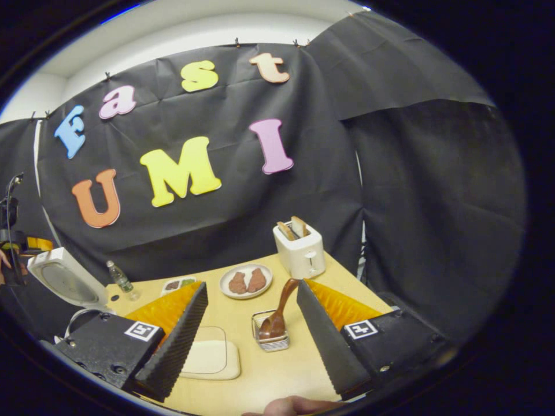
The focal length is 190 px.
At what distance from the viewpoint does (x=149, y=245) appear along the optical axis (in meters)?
0.751

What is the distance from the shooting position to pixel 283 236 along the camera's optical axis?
2.089 ft

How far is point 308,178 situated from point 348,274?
58.4 centimetres

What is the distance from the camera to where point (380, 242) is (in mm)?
961

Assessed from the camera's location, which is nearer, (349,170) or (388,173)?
(388,173)

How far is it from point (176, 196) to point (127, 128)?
0.514m

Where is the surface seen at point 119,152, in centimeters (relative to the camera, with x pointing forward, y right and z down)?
(64.1, -77.0, -33.2)

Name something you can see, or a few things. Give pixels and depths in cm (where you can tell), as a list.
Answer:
- open rice cooker [67, 283]
- pale rectangular dish [208, 358]
- white toaster [301, 248]: 55.3 cm
- wooden table [257, 376]
- small metal chopstick holder [274, 344]: 32.0 cm
- clear bottle [120, 278]

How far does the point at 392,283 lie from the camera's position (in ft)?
2.951

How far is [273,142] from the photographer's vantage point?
34.69 inches

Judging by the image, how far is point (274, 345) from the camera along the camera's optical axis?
12.64 inches

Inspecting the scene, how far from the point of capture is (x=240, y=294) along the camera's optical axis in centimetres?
56.9

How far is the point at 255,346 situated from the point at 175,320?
434 mm

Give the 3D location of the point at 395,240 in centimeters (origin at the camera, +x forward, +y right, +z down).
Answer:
(84.8, 65.3, 19.2)

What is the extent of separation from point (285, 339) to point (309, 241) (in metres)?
0.337

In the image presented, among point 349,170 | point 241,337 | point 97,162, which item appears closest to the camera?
point 241,337

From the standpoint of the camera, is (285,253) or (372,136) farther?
(372,136)

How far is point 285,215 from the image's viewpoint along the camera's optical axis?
3.120ft
